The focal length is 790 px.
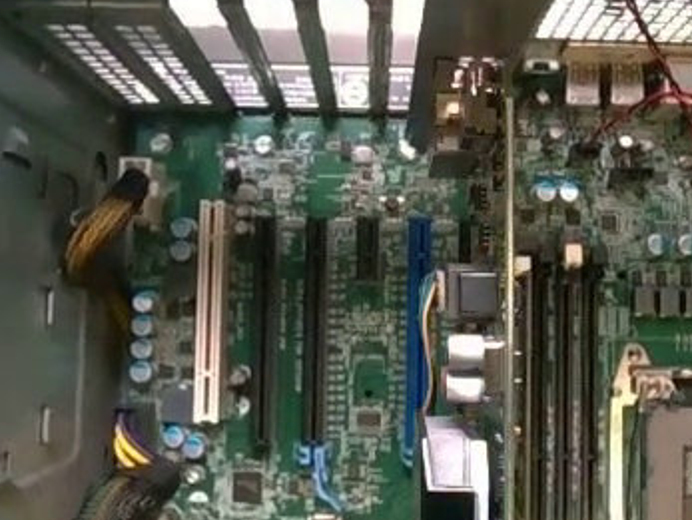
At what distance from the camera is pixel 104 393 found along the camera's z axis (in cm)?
30.8

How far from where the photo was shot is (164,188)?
31.8cm

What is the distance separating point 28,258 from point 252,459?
11.9 centimetres

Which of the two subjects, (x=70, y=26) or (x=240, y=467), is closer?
(x=70, y=26)

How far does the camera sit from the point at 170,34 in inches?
9.33

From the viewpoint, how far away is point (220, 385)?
0.303m

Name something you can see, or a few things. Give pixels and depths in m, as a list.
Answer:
- large green motherboard [342,303]: 0.316 m

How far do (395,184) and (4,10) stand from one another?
0.507 ft

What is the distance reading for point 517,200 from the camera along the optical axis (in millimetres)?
317

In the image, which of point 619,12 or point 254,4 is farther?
point 619,12

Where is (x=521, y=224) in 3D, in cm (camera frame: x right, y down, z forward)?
(7.2, -1.5, 31.6)

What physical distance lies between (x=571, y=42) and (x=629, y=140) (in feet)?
0.154

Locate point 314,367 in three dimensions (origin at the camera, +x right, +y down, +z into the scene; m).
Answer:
(-0.012, 0.042, 0.310)

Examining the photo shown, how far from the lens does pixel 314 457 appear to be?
30.0cm

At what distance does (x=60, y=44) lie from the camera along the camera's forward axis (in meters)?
0.246

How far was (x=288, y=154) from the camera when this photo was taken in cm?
32.2

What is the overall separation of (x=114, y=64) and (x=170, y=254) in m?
0.081

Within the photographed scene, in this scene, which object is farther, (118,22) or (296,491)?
(296,491)
